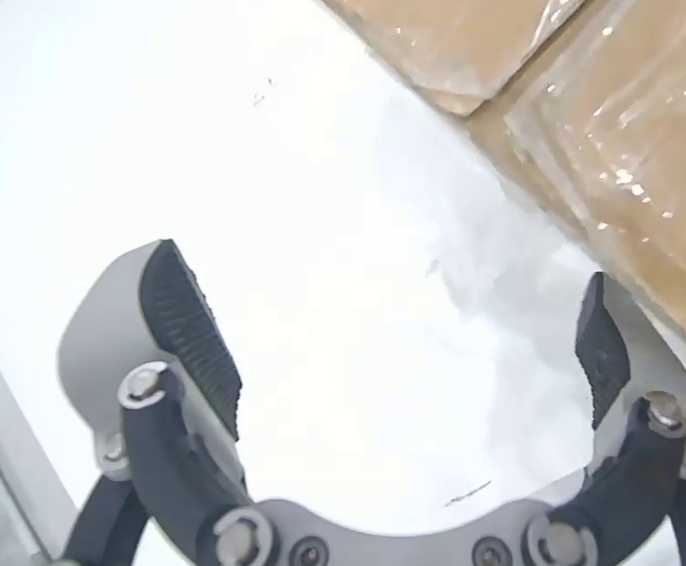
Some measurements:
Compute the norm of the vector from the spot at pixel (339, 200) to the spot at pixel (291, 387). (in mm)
138 millimeters or so.
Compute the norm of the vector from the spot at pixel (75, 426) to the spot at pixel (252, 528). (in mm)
448 millimeters or so.
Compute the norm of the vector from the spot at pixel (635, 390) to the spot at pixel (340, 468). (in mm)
265 millimeters or so.
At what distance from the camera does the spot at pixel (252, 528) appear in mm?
Maybe 65 millimeters.
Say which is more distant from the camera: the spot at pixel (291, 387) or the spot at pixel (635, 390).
The spot at pixel (291, 387) is further away.
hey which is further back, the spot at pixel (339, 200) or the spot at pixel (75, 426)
The spot at pixel (75, 426) is further.
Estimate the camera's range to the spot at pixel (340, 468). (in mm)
It's about 315 millimeters away.
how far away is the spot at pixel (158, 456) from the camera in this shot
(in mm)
Roughly 78 millimeters.
